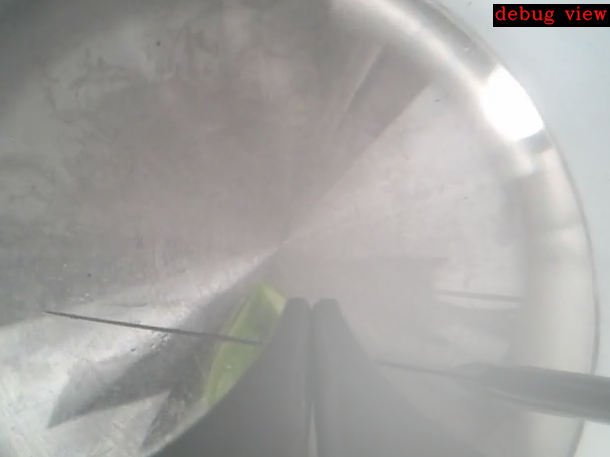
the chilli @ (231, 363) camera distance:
16.2 cm
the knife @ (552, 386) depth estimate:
16.4 cm
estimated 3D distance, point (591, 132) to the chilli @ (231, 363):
20.2 cm
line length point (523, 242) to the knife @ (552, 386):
6.6 cm
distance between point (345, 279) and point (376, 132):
6.5 cm
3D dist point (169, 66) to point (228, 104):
2.7 cm
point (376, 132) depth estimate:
20.4 cm
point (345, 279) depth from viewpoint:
18.5 cm
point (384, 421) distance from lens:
7.0 cm
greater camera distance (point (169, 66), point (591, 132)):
Point (591, 132)
